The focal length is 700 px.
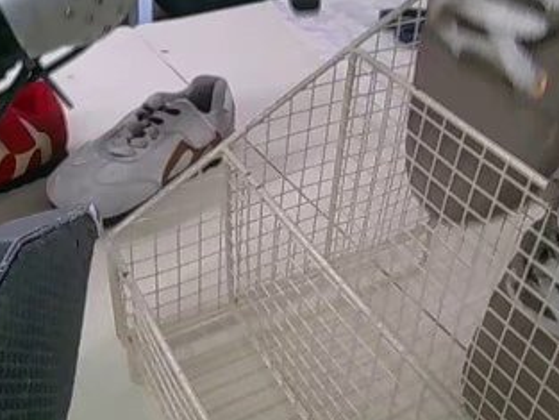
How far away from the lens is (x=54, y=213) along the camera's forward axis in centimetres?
9.5

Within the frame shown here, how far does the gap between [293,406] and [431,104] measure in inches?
8.18

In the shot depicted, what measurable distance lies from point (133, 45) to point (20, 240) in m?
0.677

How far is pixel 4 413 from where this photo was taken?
0.071 meters

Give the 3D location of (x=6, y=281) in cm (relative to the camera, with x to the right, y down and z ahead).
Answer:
(-2.8, 0.7, 7.3)

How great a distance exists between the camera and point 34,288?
80 millimetres

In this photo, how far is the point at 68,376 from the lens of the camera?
9.0 cm

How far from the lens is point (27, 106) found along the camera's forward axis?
1.741ft

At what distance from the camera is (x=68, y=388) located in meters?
0.090

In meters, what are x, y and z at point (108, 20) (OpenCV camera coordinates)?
(-0.087, -0.097, 0.356)

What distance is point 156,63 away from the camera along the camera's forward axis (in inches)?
27.41

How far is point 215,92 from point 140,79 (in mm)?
145

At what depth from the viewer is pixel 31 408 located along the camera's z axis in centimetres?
7.7

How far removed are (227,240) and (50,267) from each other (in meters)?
0.308

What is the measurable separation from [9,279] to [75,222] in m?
0.022

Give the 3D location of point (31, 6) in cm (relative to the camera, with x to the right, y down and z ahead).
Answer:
(-11.8, -9.7, 33.1)

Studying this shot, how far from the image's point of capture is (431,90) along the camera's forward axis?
0.336 meters

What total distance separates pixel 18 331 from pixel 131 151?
455 mm
